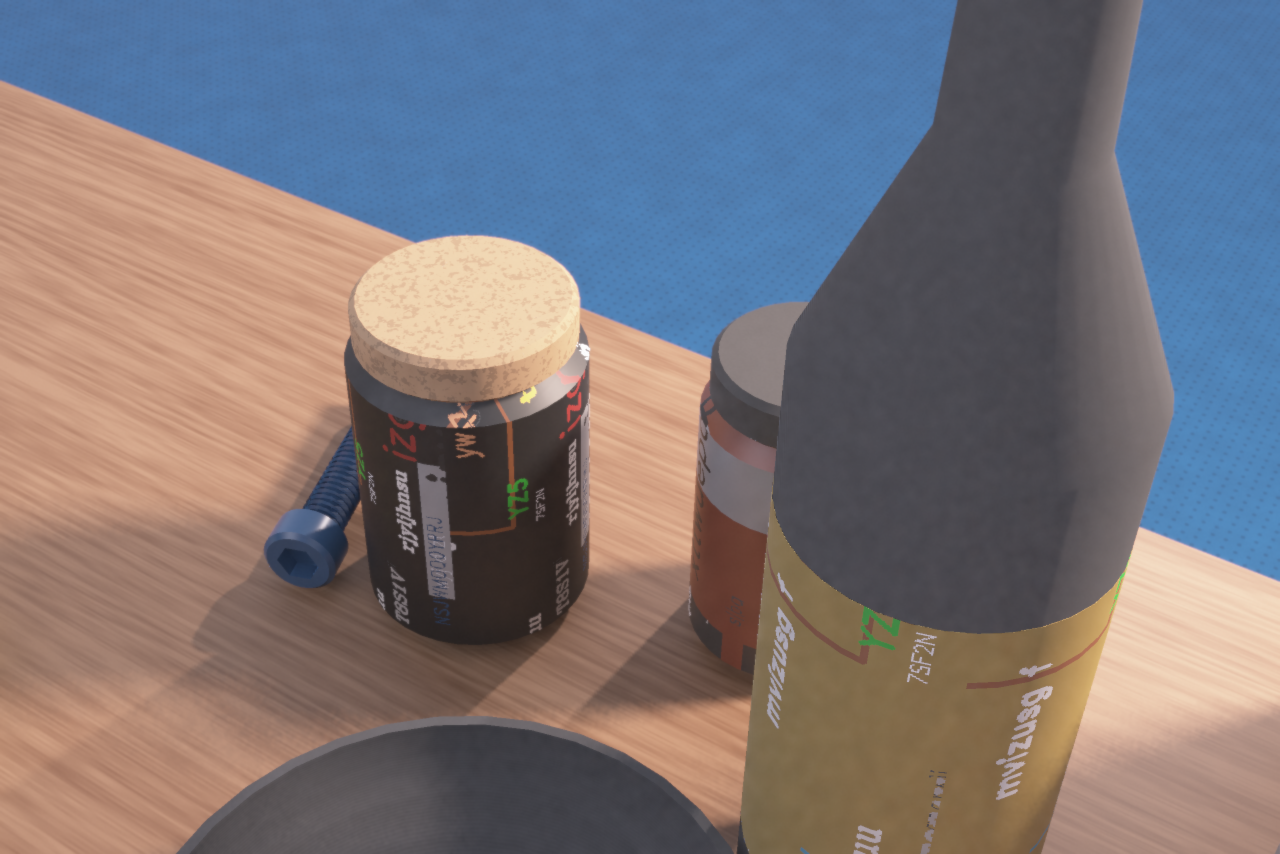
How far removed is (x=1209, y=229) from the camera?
2437 millimetres

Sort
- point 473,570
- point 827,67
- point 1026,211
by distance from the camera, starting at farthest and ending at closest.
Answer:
point 827,67, point 473,570, point 1026,211

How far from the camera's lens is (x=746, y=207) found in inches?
96.79

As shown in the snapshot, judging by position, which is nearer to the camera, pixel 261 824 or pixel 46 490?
pixel 261 824

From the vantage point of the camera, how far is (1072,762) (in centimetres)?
47.3

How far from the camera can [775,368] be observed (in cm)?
44.1

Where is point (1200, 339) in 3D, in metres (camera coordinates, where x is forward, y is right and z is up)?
(2.213, 0.783, 0.122)

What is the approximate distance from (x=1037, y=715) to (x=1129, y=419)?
74 mm

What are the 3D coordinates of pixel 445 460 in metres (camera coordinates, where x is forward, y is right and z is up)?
(0.448, -0.055, -0.009)

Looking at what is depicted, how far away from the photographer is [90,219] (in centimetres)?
69.4

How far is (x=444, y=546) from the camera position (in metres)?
0.470

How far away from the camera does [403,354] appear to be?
0.434 metres

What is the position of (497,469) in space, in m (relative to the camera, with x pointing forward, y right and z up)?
(0.453, -0.041, -0.012)

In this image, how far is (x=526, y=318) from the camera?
1.467 ft

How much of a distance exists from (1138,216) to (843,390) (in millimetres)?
2311

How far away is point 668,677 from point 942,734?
6.99 inches

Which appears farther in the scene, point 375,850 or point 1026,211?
point 375,850

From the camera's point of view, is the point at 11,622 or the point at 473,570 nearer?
the point at 473,570

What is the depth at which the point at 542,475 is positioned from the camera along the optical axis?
463 millimetres

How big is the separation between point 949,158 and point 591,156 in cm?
233.1

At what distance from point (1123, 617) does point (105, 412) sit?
371 mm

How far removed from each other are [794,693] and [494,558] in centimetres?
15.2

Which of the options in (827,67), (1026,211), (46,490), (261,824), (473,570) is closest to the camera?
(1026,211)
